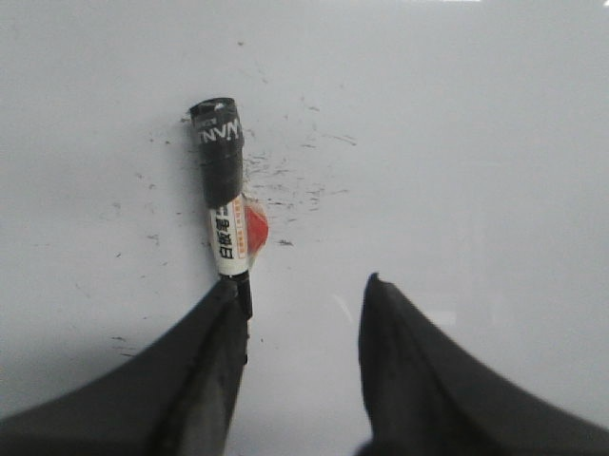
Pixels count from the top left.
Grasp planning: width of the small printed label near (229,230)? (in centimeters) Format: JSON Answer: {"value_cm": 1.5}
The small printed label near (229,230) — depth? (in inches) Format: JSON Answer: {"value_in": 8.5}
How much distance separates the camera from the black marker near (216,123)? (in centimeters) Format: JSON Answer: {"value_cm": 19.4}
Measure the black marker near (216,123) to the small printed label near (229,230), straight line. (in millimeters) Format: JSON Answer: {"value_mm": 50}
